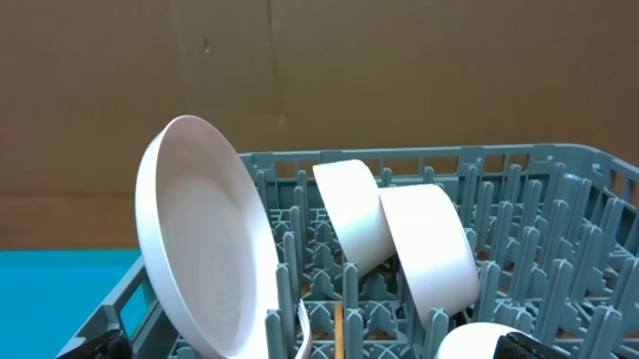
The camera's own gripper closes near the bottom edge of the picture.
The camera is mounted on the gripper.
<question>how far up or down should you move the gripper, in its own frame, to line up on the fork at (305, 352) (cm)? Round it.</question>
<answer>14 down</answer>
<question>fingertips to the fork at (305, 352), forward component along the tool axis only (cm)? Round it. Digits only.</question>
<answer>14</answer>
